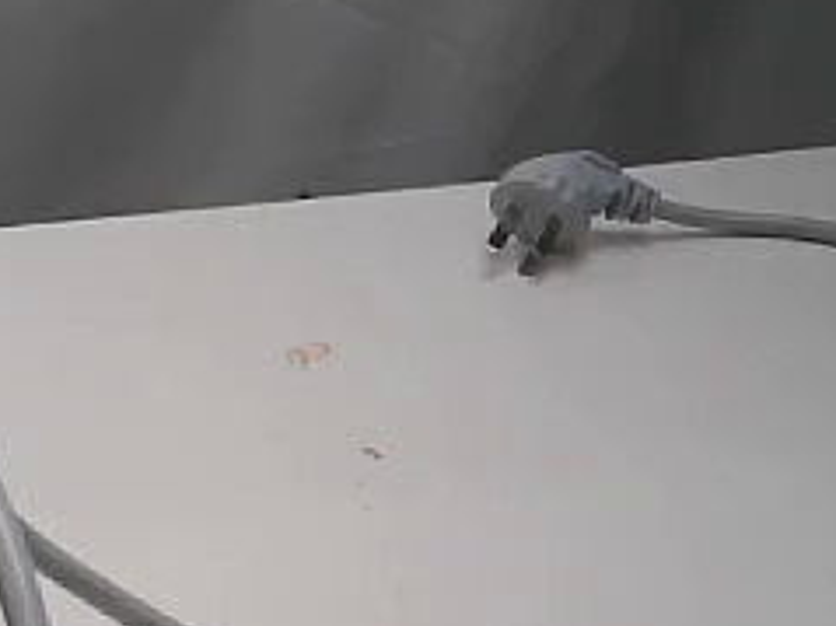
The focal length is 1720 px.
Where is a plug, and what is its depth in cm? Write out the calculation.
Location: (554, 211)
Edges: (487, 237), (630, 171)
Size in the image = √((630 − 487)² + (237 − 171)²) = 157 px
True size ≈ 5.6 cm
Distance = focal length × true size / size in the image = 1720 × 5.6 / 157 = 61.4 cm
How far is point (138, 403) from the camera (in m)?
0.555
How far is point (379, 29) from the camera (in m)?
0.948
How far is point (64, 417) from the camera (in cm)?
55.2
